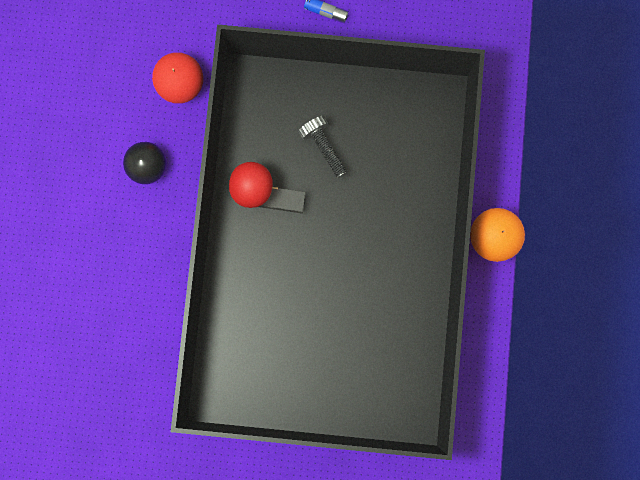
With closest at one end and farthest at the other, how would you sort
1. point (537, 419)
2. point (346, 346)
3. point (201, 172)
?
1. point (201, 172)
2. point (346, 346)
3. point (537, 419)

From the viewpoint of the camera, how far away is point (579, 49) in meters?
2.366

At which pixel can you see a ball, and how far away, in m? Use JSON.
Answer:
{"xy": [144, 163], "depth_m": 1.378}

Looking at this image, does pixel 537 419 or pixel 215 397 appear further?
pixel 537 419

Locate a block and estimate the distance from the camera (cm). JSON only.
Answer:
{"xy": [286, 200], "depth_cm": 141.3}

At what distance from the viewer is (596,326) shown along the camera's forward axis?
7.507 ft

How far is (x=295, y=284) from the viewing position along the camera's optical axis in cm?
142.0

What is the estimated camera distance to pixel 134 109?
4.770 feet

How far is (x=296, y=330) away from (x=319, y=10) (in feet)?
1.684

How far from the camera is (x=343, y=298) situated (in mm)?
1418

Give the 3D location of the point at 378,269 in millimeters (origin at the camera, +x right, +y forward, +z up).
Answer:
(92, 1423, -46)

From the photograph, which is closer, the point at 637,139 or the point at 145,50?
the point at 145,50

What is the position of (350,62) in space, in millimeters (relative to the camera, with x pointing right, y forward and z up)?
(49, 1445, 284)

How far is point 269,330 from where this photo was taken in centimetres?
141.3

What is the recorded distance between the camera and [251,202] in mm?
1359

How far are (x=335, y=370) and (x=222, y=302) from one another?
0.206 m

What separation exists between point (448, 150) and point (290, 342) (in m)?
0.395

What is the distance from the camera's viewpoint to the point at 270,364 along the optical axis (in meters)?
1.407

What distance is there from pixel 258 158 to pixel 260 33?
0.202 metres
